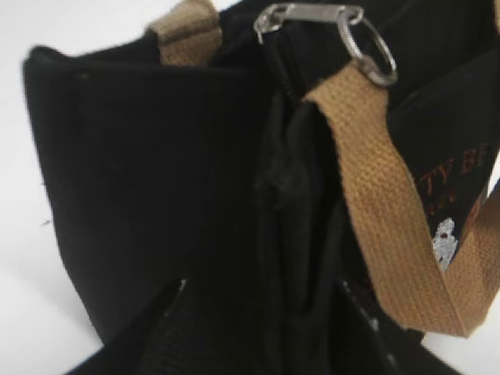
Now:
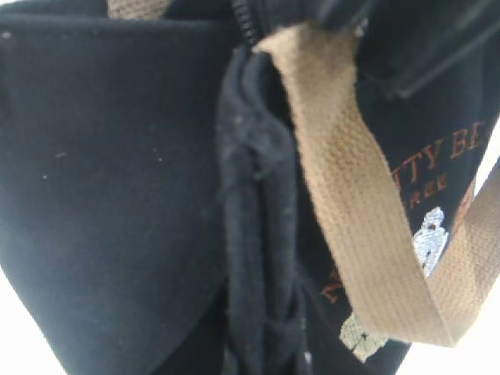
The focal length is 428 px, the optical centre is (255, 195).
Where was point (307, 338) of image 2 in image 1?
on the gripper
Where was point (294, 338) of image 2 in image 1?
on the gripper
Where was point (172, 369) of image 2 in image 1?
on the gripper
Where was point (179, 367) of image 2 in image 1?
on the gripper
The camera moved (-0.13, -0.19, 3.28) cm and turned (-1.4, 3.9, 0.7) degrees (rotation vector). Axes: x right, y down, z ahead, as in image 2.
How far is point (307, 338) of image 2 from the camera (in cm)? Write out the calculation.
Same point in image 1: it moves with the camera, so can't triangulate
Depth: about 8.5 cm
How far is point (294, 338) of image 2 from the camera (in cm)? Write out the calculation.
Same point in image 1: it moves with the camera, so can't triangulate
Depth: about 8.5 cm
